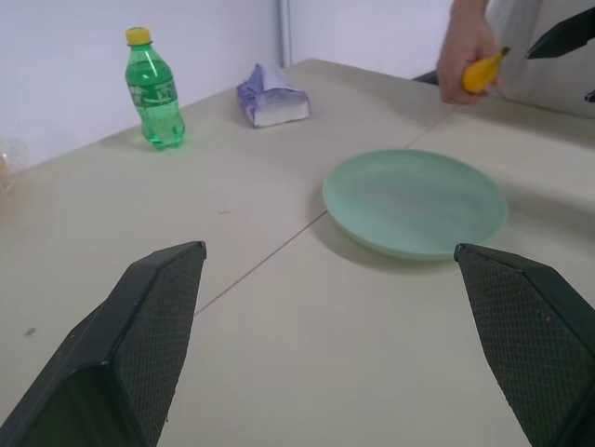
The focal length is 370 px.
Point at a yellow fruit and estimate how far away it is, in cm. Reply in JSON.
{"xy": [479, 74], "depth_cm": 46.9}
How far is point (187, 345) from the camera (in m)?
0.088
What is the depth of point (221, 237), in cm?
38.9
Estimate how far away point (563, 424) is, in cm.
6.3
